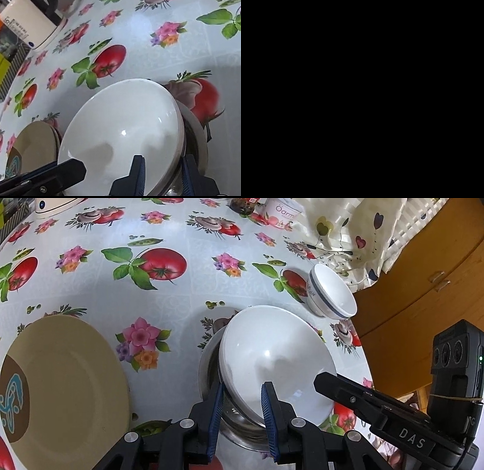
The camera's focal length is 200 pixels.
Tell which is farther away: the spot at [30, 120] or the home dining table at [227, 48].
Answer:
The spot at [30, 120].
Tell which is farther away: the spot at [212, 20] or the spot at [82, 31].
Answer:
The spot at [82, 31].
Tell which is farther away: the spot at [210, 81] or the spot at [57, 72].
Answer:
The spot at [57, 72].
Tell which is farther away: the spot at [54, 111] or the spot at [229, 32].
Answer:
The spot at [54, 111].
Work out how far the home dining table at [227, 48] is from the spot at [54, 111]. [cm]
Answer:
29.5 centimeters.
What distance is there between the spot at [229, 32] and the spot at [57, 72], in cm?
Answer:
34.0 centimeters.
